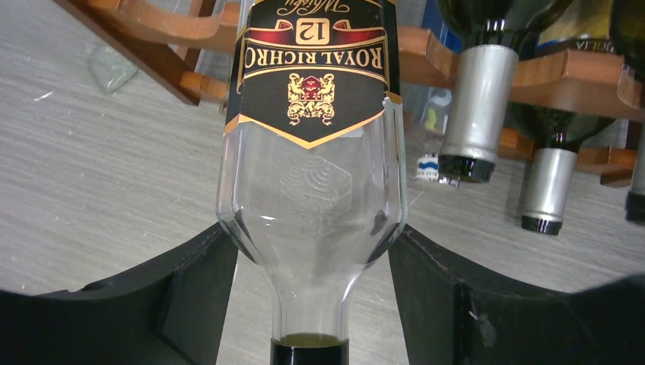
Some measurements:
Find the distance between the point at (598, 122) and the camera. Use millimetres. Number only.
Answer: 249
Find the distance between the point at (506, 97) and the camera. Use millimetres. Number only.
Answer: 168
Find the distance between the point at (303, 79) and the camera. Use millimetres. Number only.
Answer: 114
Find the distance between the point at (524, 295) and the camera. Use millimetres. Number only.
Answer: 64
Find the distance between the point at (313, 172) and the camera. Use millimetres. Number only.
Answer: 107
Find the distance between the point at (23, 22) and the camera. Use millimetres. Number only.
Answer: 401
